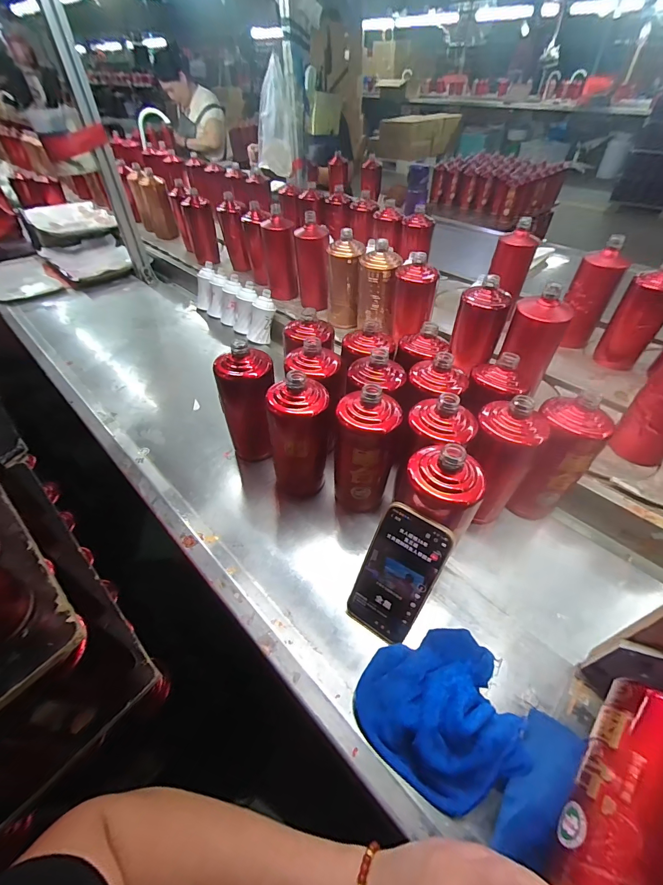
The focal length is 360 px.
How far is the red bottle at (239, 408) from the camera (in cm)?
58.9
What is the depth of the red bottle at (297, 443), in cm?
52.9
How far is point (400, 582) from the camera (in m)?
0.401
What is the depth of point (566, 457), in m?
0.475
